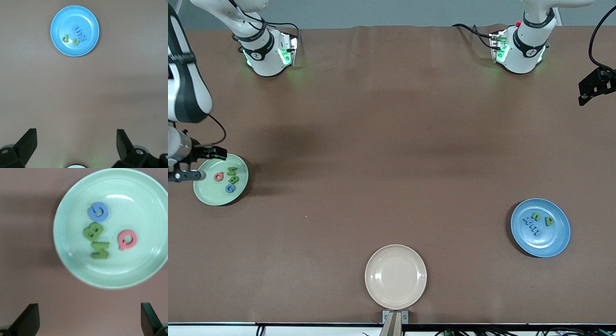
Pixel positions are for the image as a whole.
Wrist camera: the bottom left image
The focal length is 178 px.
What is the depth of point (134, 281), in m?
0.31
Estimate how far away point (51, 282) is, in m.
0.33
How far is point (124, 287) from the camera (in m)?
0.34
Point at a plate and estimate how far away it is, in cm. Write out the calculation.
Pixel: (151, 214)
Opposite edges: (115, 168), (115, 288)
Span in pixels = 288 - 168 = 120 px
Physical span ≈ 19.5 cm
Distance = focal length * physical span / span in pixels = 178 * 19.5 / 120 = 28.9 cm
